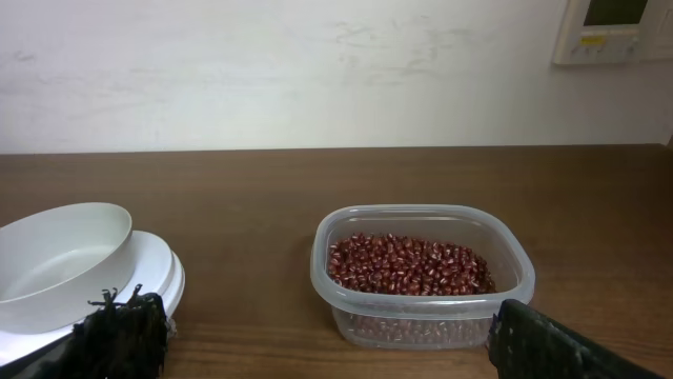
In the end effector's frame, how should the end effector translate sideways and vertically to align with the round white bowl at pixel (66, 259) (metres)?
0.246 metres to the left and 0.116 metres down
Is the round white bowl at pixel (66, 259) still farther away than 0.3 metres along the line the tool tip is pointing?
no
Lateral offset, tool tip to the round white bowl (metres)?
0.246 metres to the left
